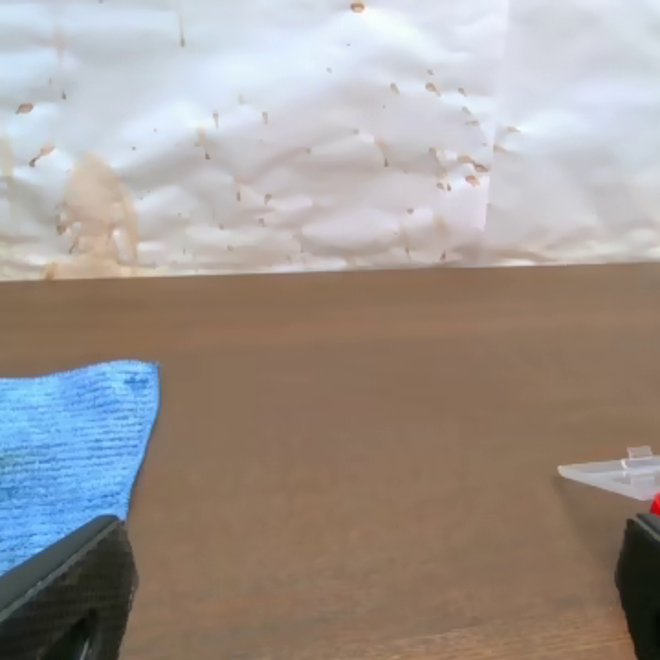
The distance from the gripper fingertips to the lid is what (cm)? 32.7
